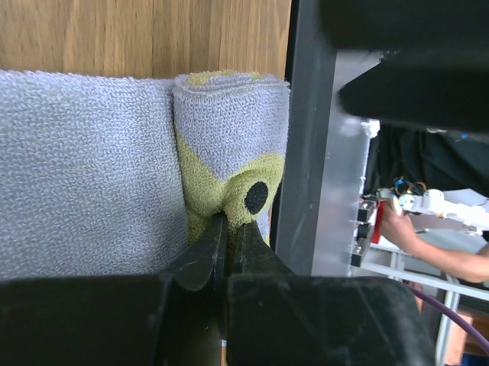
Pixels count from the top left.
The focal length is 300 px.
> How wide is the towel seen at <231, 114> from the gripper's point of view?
4.9 cm or so.
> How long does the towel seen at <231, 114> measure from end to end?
Somewhere around 6.9 cm.
